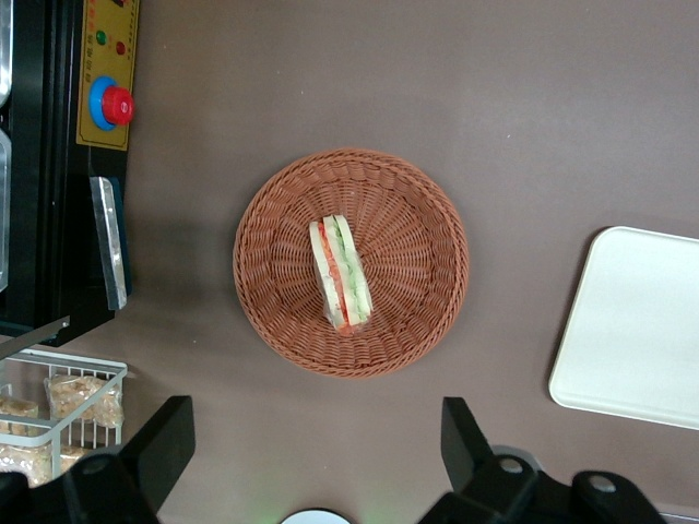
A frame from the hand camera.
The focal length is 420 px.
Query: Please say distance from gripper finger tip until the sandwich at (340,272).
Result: Close to 333 millimetres.
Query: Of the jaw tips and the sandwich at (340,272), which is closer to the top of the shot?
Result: The sandwich at (340,272) is closer to the top edge than the jaw tips.
